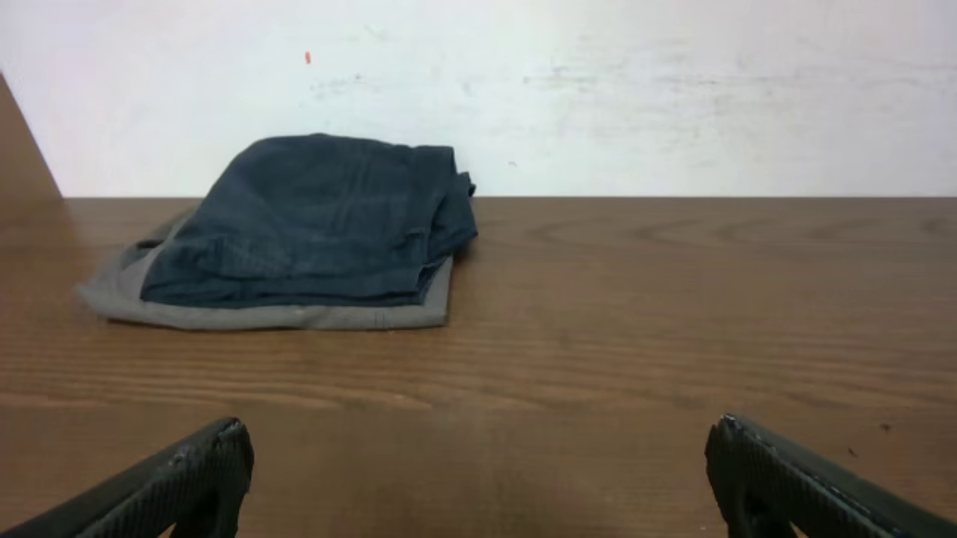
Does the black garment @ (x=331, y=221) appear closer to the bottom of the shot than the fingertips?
No.
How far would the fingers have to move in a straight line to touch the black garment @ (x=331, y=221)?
Roughly 39.1 cm.
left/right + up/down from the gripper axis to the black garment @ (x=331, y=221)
Left by 14.0 cm and down by 8.7 cm.
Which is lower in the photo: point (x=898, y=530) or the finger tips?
Point (x=898, y=530).
